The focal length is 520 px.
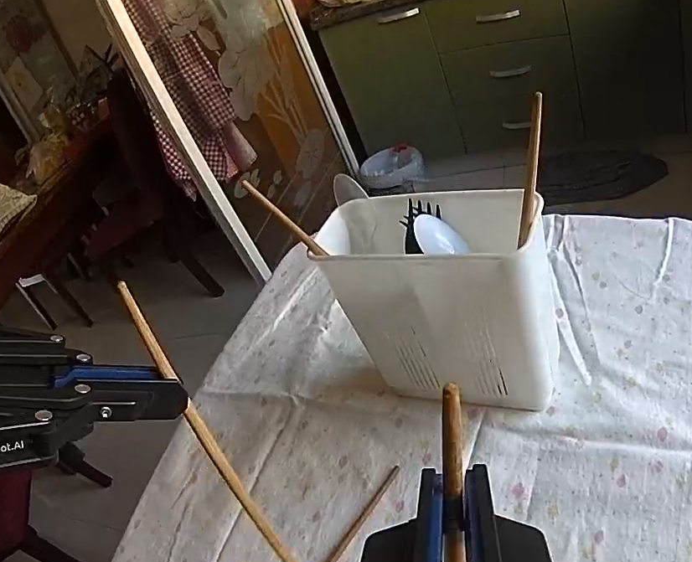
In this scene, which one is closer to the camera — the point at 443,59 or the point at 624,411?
the point at 624,411

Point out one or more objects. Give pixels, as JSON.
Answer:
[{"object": "darker chopstick", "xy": [451, 447]}]

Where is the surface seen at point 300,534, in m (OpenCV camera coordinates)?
(-0.041, 0.189, 0.358)

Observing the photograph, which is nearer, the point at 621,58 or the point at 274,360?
the point at 274,360

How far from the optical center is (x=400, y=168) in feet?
6.075

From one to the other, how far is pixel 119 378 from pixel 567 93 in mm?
1866

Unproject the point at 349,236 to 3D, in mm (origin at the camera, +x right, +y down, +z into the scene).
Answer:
(2, -32, 369)

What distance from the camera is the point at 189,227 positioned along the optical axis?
243.6 cm

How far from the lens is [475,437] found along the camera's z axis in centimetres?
35.9

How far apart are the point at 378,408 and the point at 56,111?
8.217 feet

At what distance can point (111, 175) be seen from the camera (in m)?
2.107

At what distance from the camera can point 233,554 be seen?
1.203 ft

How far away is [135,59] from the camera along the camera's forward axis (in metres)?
1.019

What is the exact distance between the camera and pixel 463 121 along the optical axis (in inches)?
74.55

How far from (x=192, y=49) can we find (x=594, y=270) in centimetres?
118.3

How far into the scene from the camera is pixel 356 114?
198.3 cm

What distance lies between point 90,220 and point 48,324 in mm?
685

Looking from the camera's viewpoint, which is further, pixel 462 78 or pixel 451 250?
pixel 462 78
